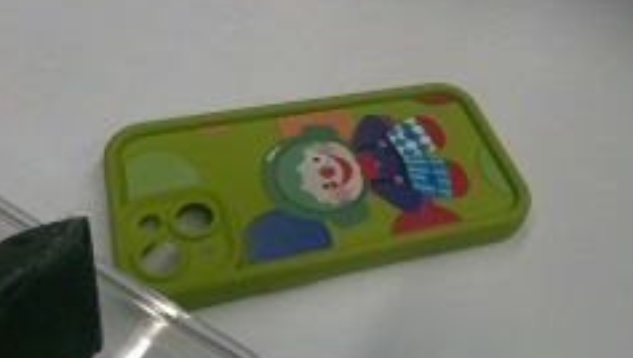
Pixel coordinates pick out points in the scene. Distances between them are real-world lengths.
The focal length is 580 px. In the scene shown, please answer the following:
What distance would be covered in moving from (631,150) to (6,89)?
0.895 feet

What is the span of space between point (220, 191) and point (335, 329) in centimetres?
6.3

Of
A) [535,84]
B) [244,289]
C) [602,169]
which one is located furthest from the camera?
[535,84]

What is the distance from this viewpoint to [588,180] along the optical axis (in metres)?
0.244

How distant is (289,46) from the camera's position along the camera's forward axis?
0.914ft

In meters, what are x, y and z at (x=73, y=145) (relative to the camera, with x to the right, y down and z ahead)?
(-0.095, -0.013, 0.229)

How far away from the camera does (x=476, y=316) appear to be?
0.649 feet

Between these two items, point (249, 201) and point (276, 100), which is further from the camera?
point (276, 100)

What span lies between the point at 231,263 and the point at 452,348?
0.078 meters

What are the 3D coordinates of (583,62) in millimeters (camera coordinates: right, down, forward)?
(137, -59, 295)

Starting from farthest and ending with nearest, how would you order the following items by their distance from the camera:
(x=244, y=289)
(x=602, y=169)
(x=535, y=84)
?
1. (x=535, y=84)
2. (x=602, y=169)
3. (x=244, y=289)

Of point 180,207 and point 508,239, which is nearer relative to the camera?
point 180,207

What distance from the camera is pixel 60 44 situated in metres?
0.265

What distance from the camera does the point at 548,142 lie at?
0.838 ft

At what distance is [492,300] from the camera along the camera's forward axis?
7.95 inches

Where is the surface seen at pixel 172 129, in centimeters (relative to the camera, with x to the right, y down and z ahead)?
(-5.5, -1.9, 22.3)

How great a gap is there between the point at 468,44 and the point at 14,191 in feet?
0.711

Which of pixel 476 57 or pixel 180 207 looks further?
pixel 476 57

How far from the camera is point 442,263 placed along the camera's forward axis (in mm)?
210

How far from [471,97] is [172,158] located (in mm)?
127

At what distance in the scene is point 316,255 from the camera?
0.194 meters

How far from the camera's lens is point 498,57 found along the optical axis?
290mm

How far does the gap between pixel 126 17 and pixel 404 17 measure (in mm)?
138
